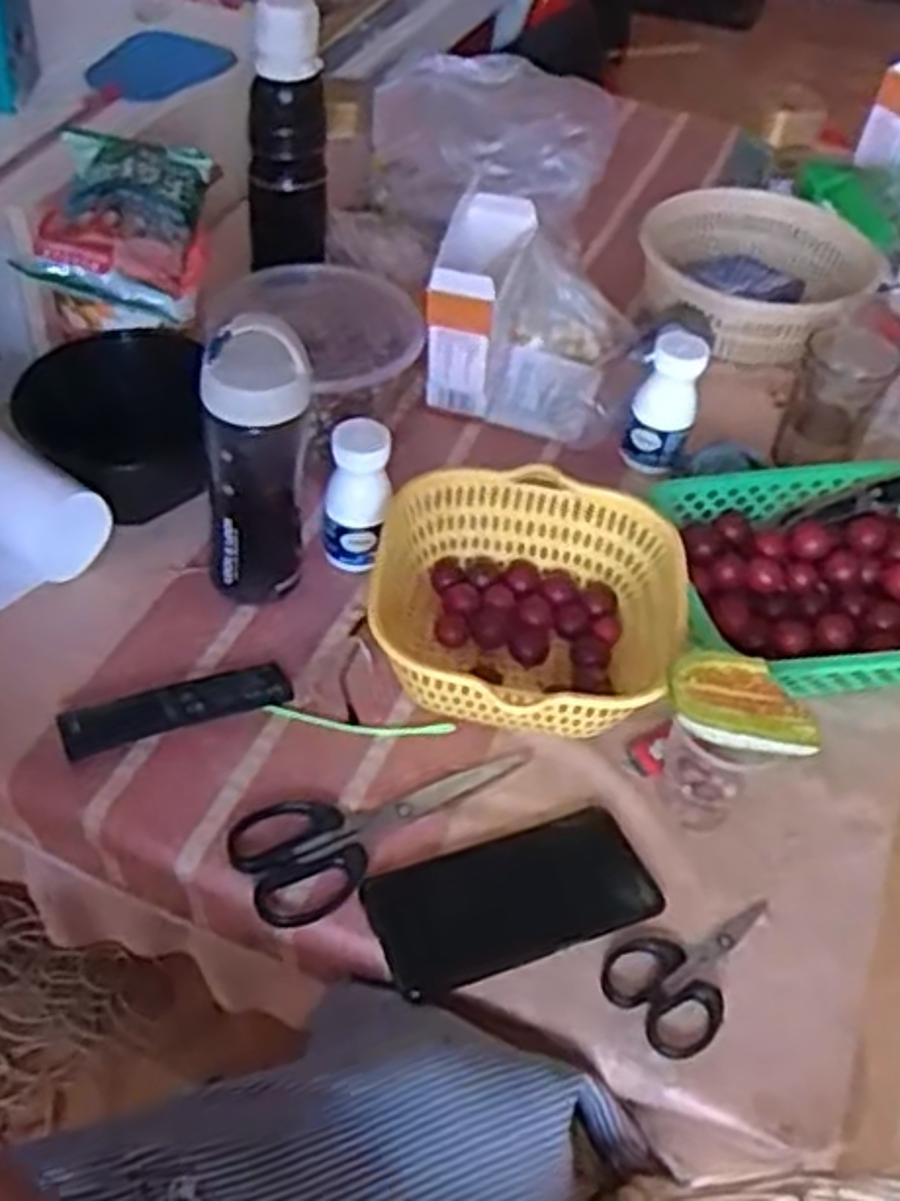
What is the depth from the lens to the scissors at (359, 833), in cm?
67.0
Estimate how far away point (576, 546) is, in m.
0.711
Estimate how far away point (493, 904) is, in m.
0.638
